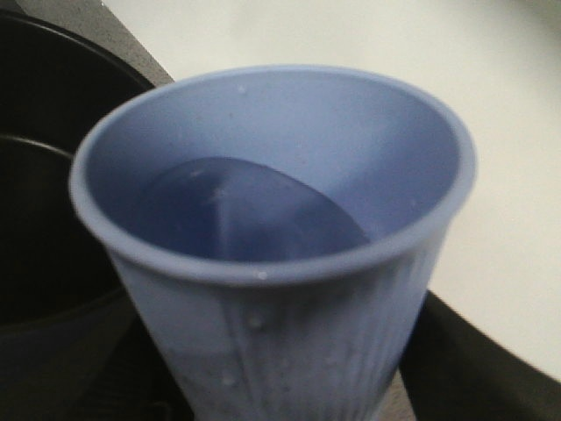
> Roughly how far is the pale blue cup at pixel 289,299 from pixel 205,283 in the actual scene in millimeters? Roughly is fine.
13 millimeters
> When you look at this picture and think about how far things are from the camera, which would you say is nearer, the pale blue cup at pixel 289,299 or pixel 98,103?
The pale blue cup at pixel 289,299
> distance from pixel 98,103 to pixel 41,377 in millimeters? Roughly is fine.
226 millimeters
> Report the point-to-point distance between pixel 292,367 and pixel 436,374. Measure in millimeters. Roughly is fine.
34 millimeters
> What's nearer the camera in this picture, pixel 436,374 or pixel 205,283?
Pixel 205,283
